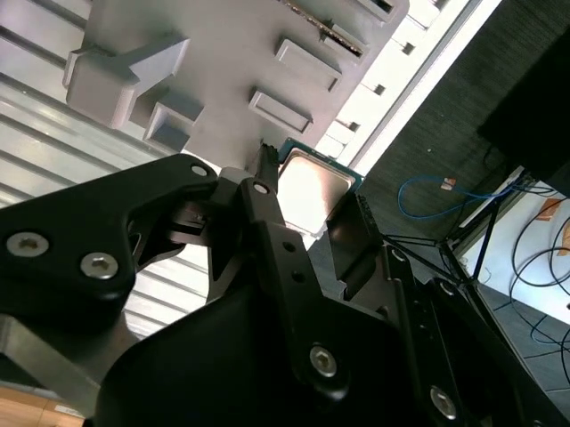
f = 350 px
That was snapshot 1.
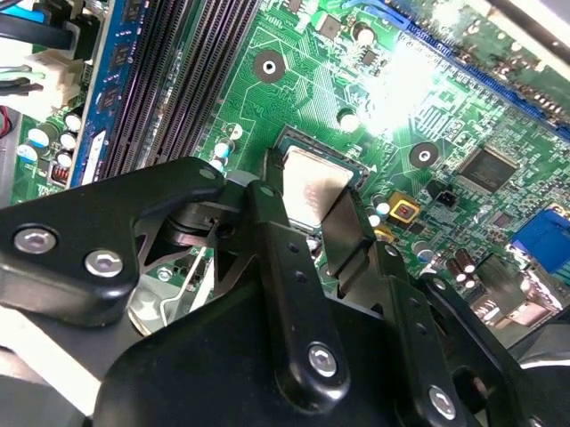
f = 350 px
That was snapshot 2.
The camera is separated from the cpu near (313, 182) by 6.0 in.
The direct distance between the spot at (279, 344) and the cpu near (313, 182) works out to 3.7 in.
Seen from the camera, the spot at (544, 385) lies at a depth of 5.3 in.
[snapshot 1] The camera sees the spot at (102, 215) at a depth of 3.0 in.
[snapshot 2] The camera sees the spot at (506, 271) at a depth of 6.6 in.
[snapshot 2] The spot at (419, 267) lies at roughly 7.3 in from the camera.
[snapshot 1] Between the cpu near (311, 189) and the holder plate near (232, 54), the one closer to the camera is the cpu.
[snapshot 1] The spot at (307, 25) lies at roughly 11.1 in from the camera.
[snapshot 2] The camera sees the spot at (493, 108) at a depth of 5.5 in.
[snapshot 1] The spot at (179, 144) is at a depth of 12.3 in.
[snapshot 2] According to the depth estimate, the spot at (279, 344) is 2.6 in from the camera.
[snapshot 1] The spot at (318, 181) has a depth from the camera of 5.8 in.
